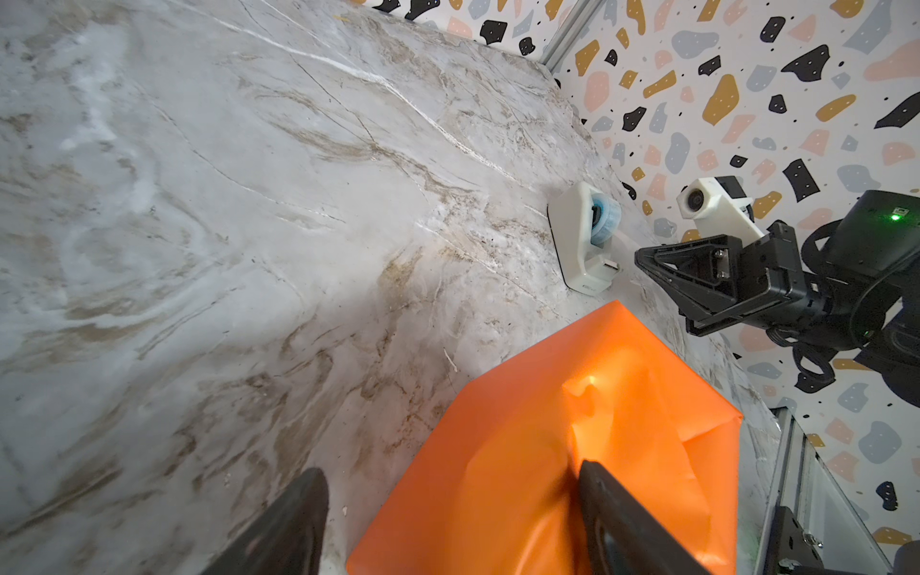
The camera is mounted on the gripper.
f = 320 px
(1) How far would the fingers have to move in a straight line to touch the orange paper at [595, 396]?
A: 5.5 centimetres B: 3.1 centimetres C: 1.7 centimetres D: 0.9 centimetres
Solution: A
